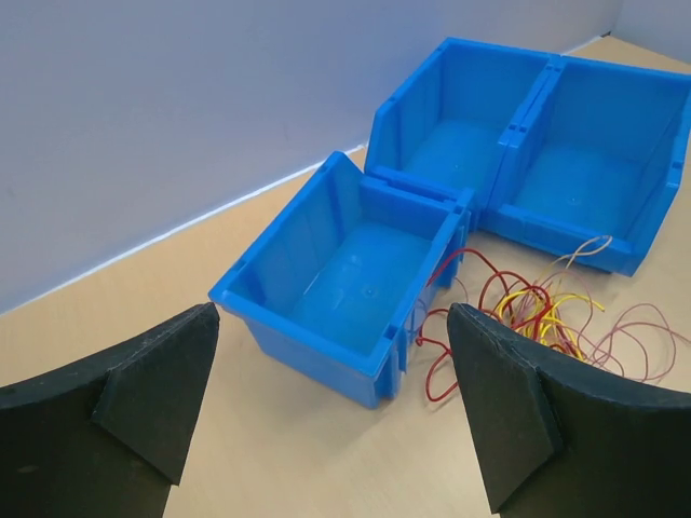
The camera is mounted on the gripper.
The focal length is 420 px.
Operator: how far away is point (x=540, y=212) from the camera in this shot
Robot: 504 mm.
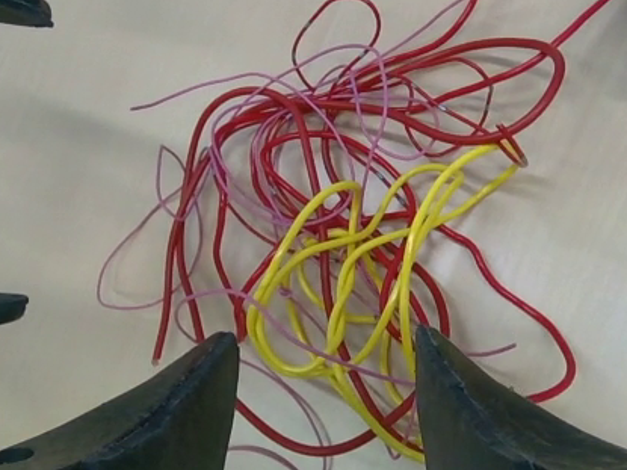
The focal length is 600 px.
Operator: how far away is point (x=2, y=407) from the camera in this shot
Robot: 289 mm.
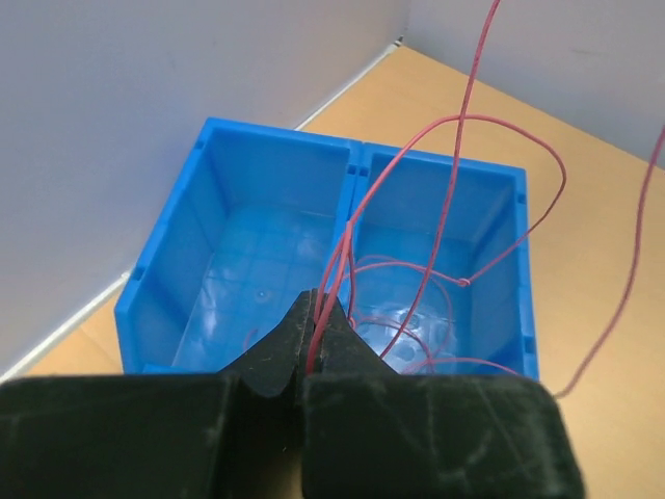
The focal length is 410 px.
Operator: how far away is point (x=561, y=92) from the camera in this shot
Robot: 567 mm.
